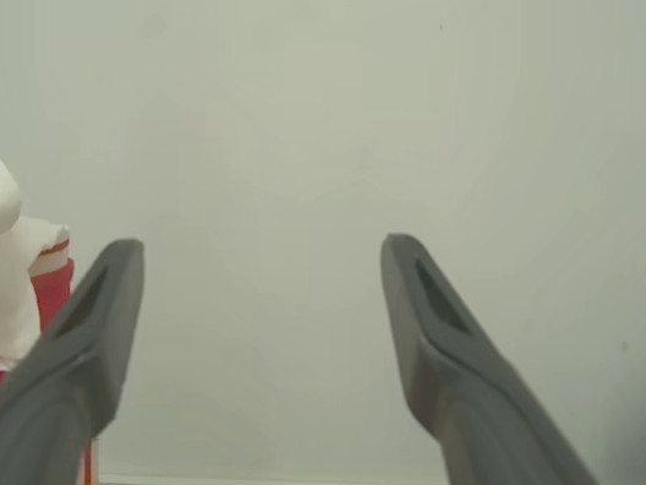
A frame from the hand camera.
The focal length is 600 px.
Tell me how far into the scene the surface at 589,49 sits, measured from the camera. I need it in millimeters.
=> 516 millimeters
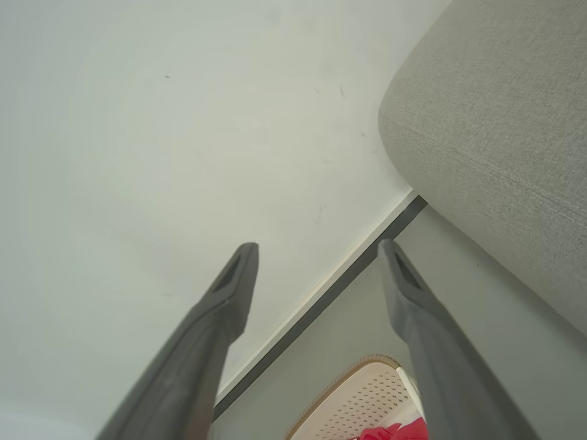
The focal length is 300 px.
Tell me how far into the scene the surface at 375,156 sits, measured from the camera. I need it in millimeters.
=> 614 millimeters
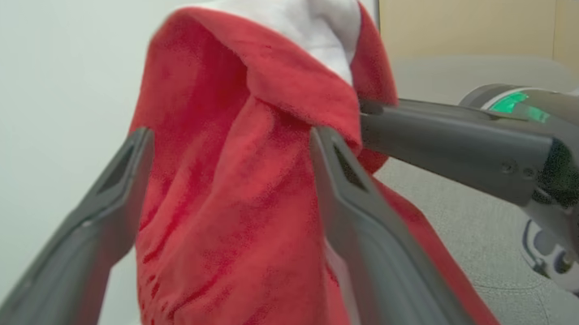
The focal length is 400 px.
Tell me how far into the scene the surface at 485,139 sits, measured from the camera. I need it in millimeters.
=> 153 millimeters
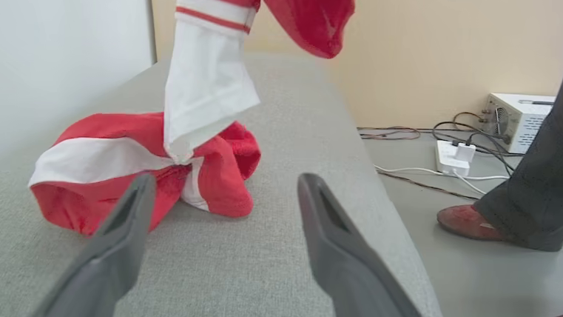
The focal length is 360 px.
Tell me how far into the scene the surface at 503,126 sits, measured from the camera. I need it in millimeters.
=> 1558 millimeters
